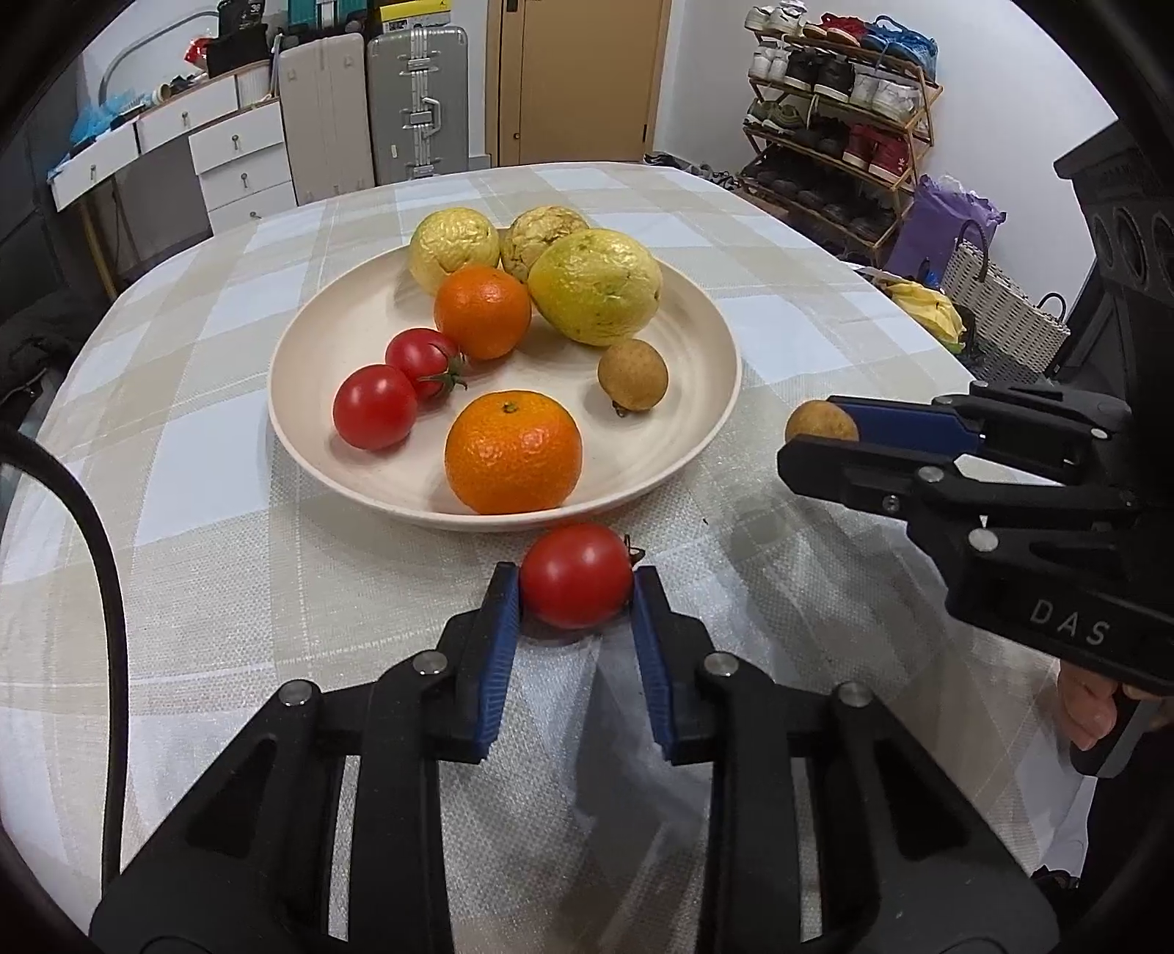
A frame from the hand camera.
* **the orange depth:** 17.9 cm
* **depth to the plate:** 17.9 cm
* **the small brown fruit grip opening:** 2.7 cm
